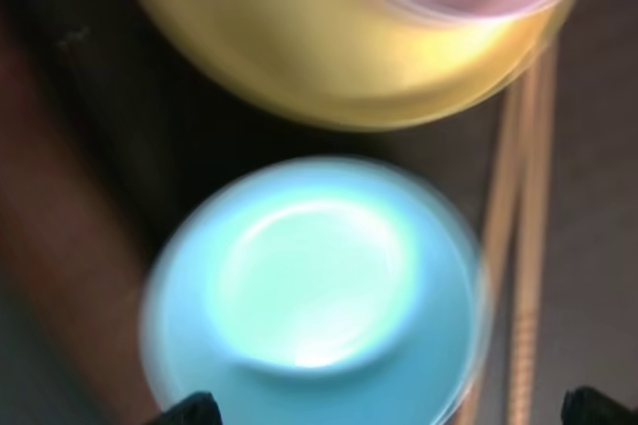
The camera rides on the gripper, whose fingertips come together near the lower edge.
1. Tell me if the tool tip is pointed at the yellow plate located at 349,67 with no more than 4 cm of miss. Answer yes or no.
no
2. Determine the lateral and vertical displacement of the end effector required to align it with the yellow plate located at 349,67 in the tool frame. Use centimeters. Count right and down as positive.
[-1.6, -5.8]
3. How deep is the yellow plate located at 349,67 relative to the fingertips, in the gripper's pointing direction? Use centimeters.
14.2
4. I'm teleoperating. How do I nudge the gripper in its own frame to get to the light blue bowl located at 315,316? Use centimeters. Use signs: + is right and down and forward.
[-3.3, 4.7, 10.6]
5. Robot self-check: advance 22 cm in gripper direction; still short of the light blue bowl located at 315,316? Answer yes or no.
no
